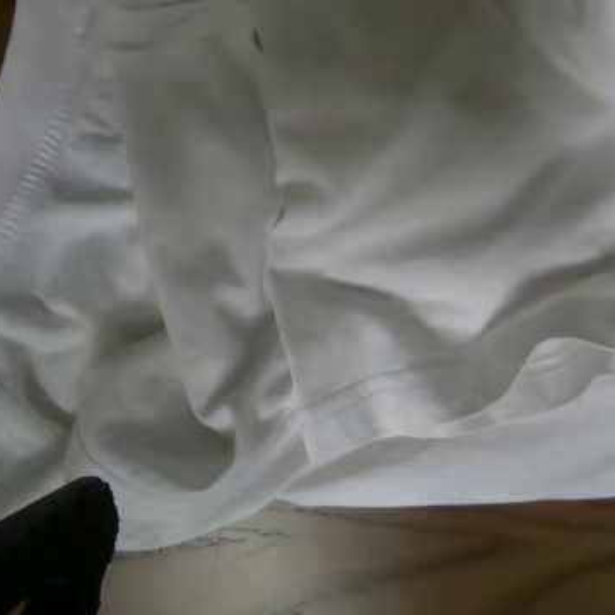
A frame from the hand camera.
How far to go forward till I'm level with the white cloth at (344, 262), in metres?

The axial distance from the jaws to the white cloth at (344, 262) is 0.117m.

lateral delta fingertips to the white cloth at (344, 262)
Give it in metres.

Seen from the wrist camera, the white cloth at (344, 262) is offset from the fingertips by 0.011m left.

